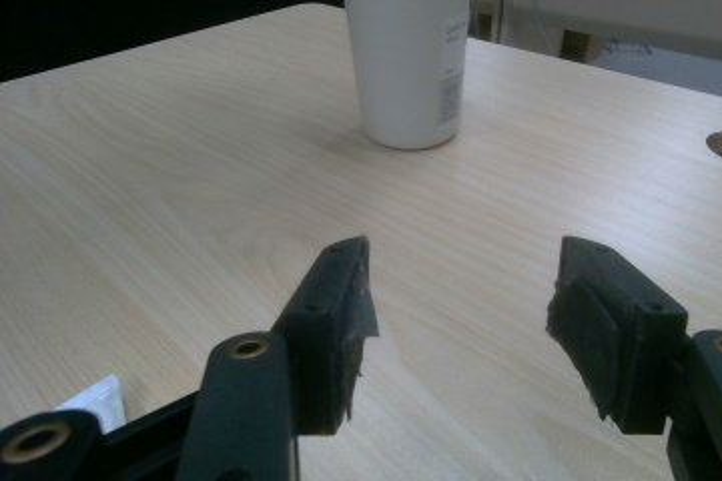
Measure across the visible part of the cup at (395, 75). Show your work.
Real size ≈ 6.6 cm
Opposite edges: (355, 75), (462, 75)
Size in the image = 462 - 355 = 107 px
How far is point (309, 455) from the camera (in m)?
0.15
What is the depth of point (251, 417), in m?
0.05
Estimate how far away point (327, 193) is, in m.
0.26
